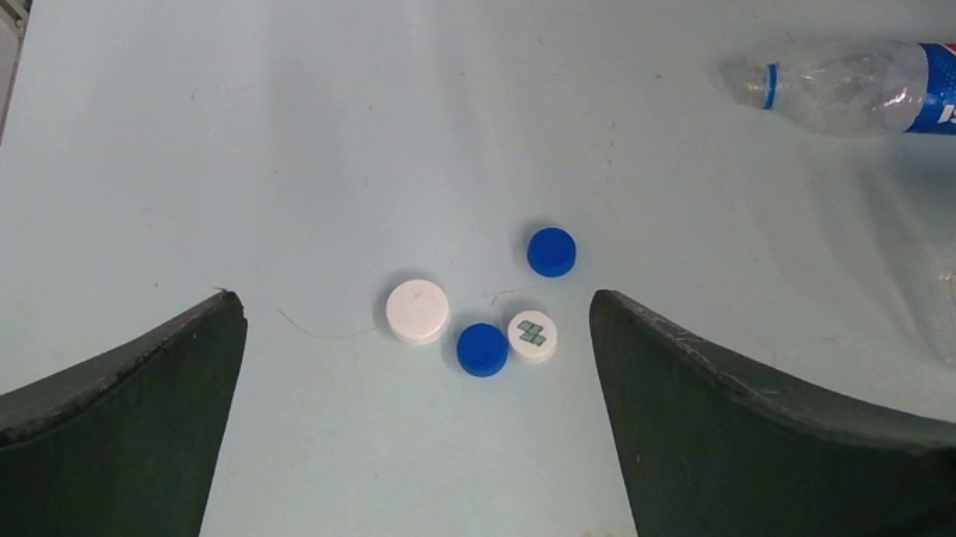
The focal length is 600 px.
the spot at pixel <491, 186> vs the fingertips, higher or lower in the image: higher
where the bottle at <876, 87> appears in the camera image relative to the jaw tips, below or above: above
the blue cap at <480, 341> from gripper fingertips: 0.216 m
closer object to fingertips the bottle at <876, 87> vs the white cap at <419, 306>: the white cap
